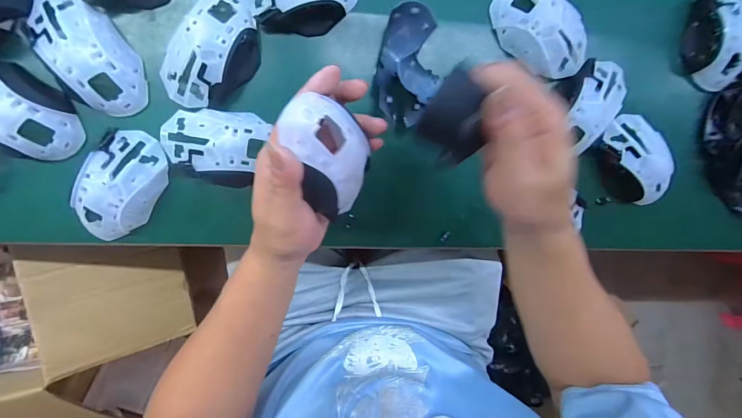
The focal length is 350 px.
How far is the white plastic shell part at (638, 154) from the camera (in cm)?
41.1
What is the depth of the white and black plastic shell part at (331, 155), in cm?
26.1
